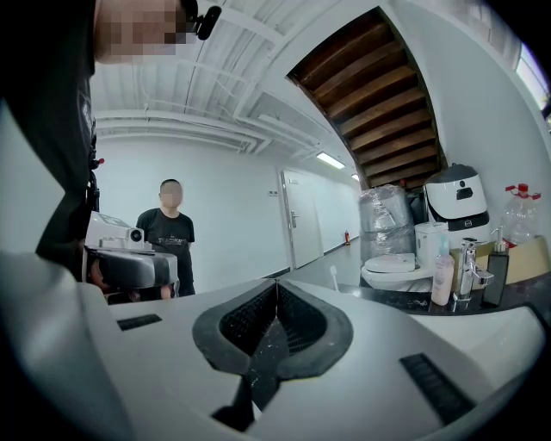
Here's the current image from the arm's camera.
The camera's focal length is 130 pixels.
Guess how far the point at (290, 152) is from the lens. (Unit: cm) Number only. 267.9
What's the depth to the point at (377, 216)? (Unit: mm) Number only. 1103
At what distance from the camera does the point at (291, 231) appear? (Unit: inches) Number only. 96.9
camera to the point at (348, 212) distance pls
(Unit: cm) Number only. 389.0
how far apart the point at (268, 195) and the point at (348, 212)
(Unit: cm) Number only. 294.7
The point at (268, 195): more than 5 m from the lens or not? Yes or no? No.
